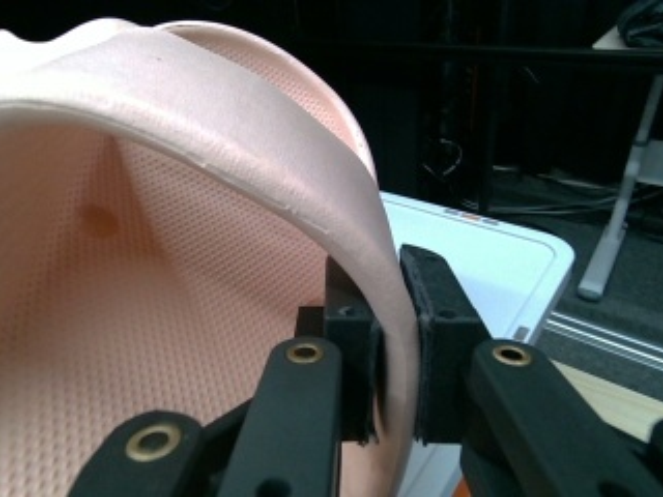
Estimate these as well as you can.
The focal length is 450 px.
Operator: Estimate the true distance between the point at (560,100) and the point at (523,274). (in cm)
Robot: Roughly 185.9 centimetres.
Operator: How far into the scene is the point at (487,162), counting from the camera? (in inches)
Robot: Looks like 54.5 inches.
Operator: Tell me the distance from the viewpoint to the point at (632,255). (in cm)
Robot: It's roughly 155.0 centimetres from the lens.
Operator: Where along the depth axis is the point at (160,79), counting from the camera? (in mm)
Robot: The point at (160,79) sits about 71 millimetres away.
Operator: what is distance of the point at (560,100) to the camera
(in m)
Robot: Its depth is about 1.790 metres.
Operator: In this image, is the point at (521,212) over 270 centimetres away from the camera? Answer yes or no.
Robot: No
